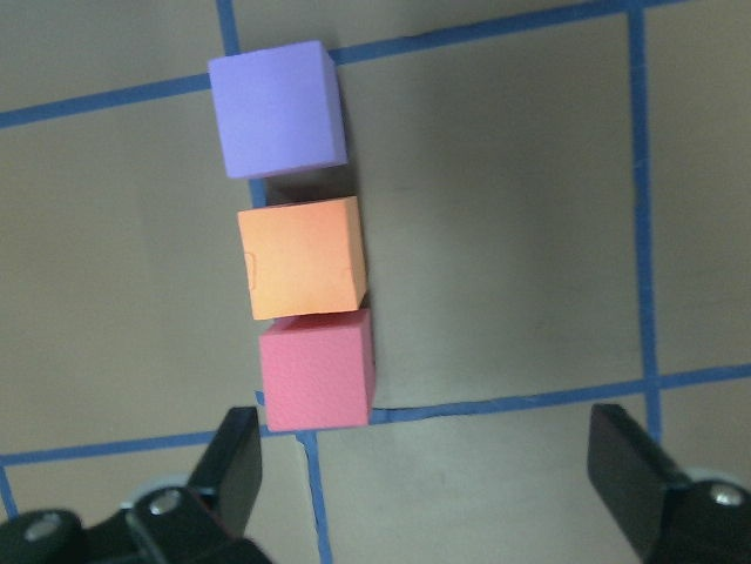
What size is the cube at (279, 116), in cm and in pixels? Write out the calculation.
Actual size ≈ 6.4 cm
Edge pixels: (268, 49), (289, 172)
Size in the image = √((289 - 268)² + (172 - 49)²) = 125 px
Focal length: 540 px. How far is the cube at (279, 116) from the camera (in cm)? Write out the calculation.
Distance = focal length × actual size / size in the image = 540 × 6.4 / 125 = 27.6 cm
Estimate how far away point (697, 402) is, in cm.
36.6
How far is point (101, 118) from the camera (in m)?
0.35
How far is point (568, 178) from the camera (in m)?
0.34
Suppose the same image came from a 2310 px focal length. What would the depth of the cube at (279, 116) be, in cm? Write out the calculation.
Distance = focal length × actual size / size in the image = 2310 × 6.4 / 125 = 118.3 cm
